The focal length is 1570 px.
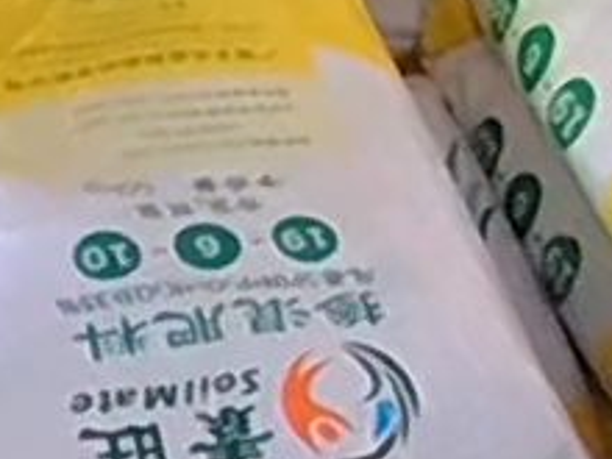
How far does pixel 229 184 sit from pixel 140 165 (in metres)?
0.079

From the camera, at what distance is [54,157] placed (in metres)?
1.308

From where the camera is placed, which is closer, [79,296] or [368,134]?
[79,296]

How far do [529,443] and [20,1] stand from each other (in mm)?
634

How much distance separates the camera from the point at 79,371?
3.733 feet

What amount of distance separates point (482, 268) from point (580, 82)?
0.759ft

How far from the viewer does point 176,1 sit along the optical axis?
1490 mm

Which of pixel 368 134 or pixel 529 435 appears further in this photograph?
pixel 368 134

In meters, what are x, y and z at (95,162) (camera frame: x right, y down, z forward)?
(-0.175, -0.056, 1.305)

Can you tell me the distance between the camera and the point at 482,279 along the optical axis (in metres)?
1.272

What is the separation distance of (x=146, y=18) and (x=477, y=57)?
0.410 metres

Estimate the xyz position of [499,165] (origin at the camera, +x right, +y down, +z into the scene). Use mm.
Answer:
(197, -65, 1617)

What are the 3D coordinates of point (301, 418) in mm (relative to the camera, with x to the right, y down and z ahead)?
(-3, 138, 1138)

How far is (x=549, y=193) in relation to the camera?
1.555 metres

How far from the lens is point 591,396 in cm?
142.6

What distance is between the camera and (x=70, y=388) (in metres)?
1.128

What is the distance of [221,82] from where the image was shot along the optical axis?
1.392 m

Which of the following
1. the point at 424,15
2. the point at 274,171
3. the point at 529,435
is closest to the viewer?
the point at 529,435

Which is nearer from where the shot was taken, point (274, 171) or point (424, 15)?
point (274, 171)

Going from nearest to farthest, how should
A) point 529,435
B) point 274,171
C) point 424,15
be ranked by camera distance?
point 529,435
point 274,171
point 424,15

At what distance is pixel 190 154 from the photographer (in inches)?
51.99

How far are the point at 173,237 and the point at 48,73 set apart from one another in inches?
10.00

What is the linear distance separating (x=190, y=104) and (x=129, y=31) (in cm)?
12.0
